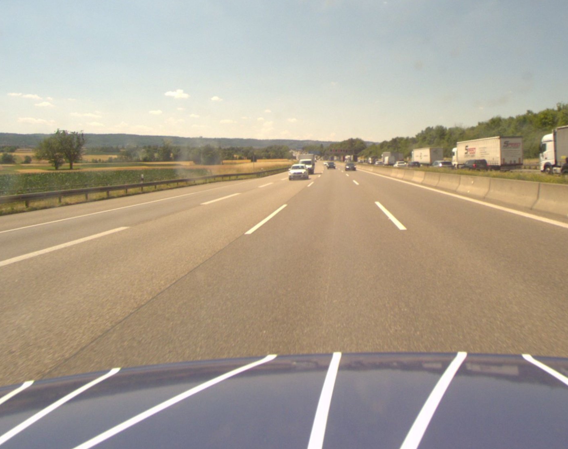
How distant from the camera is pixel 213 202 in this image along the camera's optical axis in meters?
18.6

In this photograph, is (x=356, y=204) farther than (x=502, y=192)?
Yes

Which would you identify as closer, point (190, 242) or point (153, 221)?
point (190, 242)

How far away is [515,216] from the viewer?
959cm

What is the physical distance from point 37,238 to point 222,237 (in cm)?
530

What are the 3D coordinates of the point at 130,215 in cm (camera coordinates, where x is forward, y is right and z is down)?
(1478, -549, -43)

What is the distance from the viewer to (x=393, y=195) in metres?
17.3

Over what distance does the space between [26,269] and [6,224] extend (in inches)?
341

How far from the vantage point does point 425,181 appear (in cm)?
2280

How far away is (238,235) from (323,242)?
94.3 inches

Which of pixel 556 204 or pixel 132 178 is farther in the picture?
pixel 132 178

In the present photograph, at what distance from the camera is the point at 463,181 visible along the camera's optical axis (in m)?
16.0

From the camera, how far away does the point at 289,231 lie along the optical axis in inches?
375

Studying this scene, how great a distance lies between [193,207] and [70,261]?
900 cm

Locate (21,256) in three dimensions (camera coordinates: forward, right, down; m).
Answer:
(8.80, -5.34, 0.57)

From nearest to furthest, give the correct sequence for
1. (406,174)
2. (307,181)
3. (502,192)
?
(502,192) < (406,174) < (307,181)

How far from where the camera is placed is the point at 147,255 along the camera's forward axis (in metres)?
7.99

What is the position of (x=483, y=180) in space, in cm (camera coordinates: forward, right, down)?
(1362, 803, -169)

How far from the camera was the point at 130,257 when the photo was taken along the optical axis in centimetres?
797

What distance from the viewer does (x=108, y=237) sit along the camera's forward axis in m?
10.5

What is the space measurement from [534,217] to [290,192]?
14.5 metres

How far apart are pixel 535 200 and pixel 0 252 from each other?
1349cm

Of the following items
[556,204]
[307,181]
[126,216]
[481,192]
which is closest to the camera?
[556,204]
